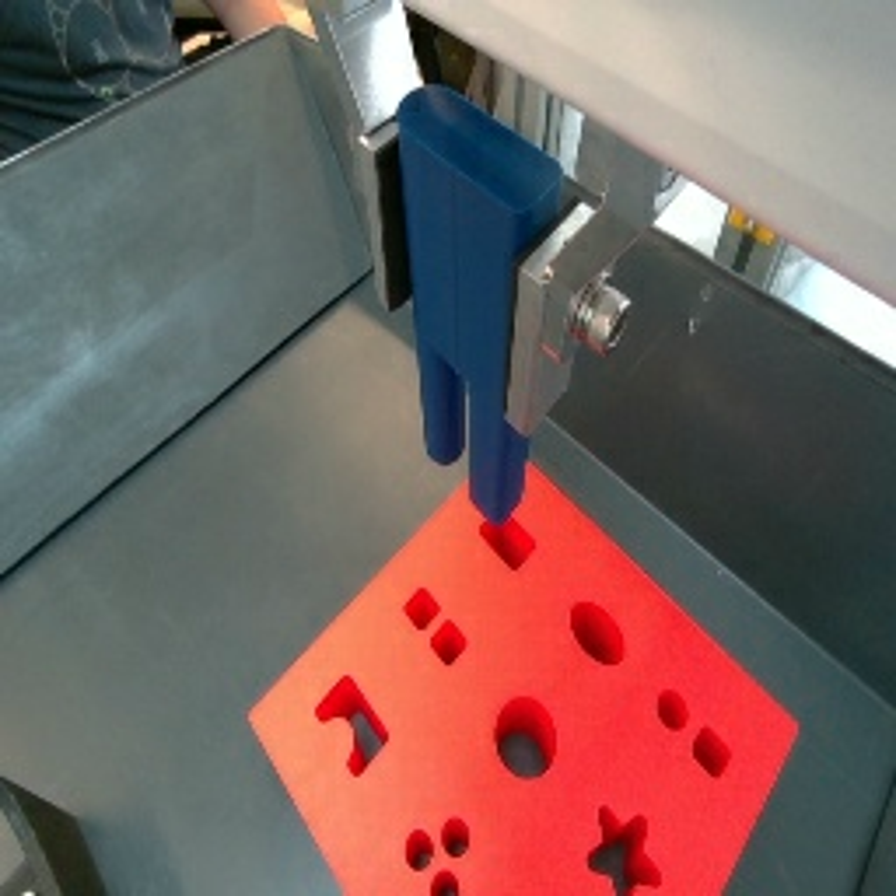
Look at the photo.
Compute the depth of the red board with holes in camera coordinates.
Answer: 33.4 centimetres
